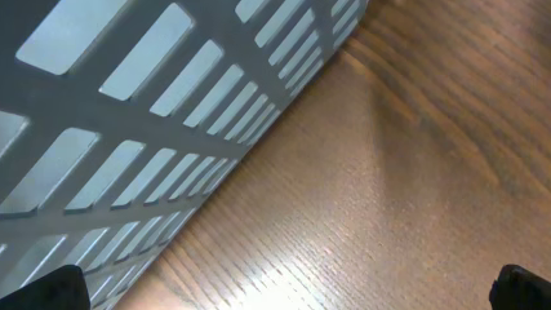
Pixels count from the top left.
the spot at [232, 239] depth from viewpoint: 27.8cm.
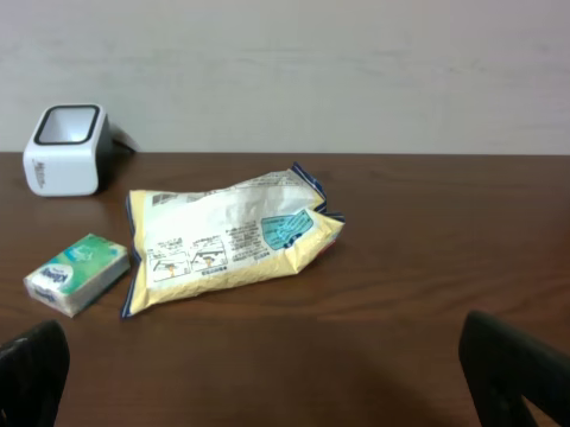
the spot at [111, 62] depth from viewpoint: 52.0cm.
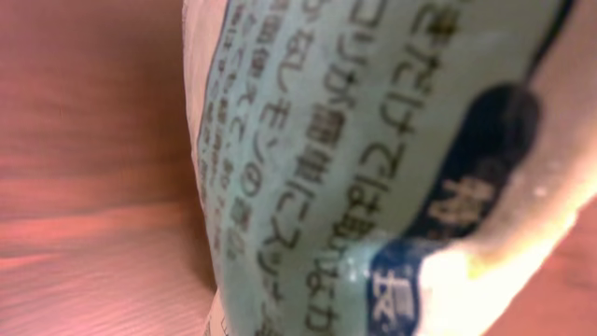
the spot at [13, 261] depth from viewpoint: 17.0cm.
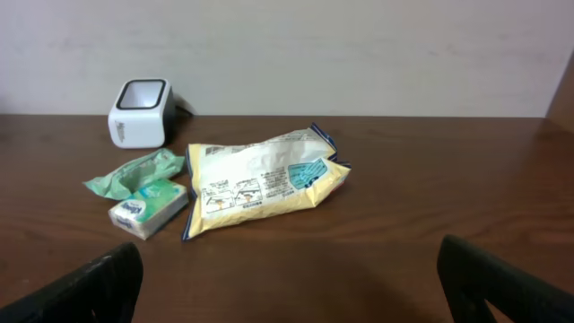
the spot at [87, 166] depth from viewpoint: 44.4cm.
